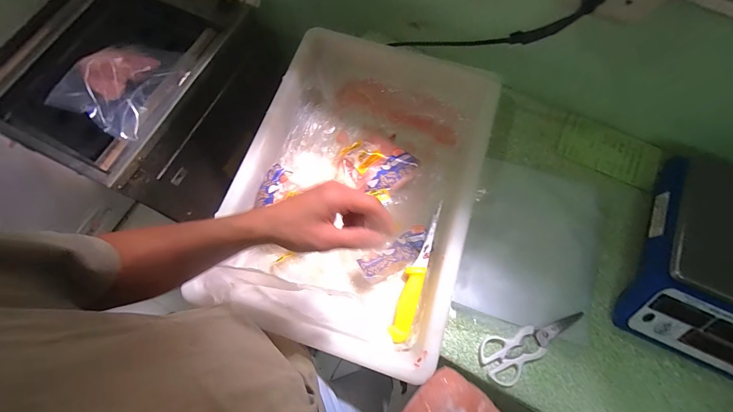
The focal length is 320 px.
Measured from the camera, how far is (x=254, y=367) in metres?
0.374

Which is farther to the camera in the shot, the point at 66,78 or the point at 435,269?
the point at 66,78

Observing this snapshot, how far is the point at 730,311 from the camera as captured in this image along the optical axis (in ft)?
1.554

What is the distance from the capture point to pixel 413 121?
676 millimetres

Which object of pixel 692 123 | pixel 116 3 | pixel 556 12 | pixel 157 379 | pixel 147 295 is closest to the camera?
pixel 157 379

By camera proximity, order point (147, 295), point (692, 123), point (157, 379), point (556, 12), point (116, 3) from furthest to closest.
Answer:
point (116, 3), point (692, 123), point (556, 12), point (147, 295), point (157, 379)

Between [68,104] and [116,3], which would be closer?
[68,104]

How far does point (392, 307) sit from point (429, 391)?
0.217 meters

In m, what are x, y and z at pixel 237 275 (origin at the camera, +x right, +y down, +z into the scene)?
(-0.190, 0.102, 0.466)

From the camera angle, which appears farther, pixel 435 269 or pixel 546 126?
pixel 546 126

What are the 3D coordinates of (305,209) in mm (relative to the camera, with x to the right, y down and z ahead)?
(-62, 4, 324)

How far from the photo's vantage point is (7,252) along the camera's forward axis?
252 mm

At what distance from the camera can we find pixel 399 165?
58.5 centimetres

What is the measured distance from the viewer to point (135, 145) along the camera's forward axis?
651mm

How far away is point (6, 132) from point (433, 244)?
91.9 centimetres

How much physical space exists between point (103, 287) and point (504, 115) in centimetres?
72.7

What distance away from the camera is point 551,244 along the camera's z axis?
0.596 metres

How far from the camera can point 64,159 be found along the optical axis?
2.109 feet

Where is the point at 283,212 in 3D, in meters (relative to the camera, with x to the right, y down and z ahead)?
(-0.087, 0.006, 0.332)

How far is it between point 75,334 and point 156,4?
34.21 inches

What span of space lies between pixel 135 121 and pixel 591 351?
3.202 feet

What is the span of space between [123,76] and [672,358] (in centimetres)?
118.0

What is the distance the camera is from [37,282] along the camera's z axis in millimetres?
275
